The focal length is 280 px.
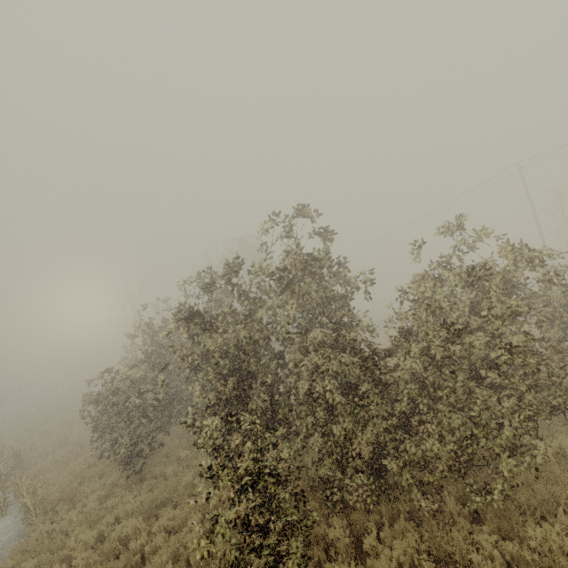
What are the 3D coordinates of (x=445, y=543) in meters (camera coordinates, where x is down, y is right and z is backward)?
(4.55, 2.82, -4.97)

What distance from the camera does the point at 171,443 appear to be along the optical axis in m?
13.3

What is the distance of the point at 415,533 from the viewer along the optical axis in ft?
16.9

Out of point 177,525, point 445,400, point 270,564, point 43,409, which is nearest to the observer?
point 270,564

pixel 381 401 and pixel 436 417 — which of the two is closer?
pixel 381 401

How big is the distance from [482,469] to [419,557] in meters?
3.01

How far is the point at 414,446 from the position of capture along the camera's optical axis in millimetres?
5488

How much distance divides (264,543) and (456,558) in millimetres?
3207

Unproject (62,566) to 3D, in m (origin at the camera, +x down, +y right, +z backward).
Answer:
(6.98, -5.47, -7.01)

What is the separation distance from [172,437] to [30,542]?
6338 mm

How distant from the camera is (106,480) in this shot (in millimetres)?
11367

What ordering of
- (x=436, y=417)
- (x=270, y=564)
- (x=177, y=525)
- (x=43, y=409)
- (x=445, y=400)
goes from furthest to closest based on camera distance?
(x=43, y=409) → (x=177, y=525) → (x=436, y=417) → (x=445, y=400) → (x=270, y=564)

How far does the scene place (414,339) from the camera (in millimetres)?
6902

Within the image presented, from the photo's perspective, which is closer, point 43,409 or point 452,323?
point 452,323

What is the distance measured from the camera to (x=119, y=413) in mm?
12148

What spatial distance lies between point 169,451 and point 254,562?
419 inches

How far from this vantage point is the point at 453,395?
609 cm

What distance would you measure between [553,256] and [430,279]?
8.06 ft

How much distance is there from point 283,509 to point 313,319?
4.44 meters

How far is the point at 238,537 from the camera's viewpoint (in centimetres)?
402

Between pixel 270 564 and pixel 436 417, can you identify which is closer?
pixel 270 564

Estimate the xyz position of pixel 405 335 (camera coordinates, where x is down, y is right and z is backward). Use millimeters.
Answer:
(1300, 3034, -7113)
